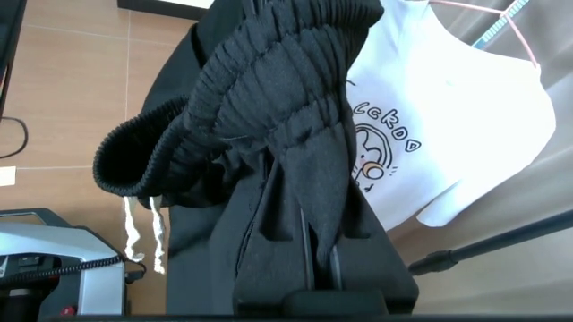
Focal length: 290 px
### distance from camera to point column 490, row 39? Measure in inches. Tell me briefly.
The distance between the lens and point column 490, row 39 is 24in.

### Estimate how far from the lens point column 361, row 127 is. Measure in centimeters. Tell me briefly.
The camera sees point column 361, row 127 at a depth of 68cm.

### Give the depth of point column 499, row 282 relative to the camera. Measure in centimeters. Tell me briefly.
In this image, the depth of point column 499, row 282 is roughly 66cm.

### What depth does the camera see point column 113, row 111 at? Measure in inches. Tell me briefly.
The distance from the camera to point column 113, row 111 is 52in.

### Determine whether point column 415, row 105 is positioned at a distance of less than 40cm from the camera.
no

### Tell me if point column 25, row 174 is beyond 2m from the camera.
no

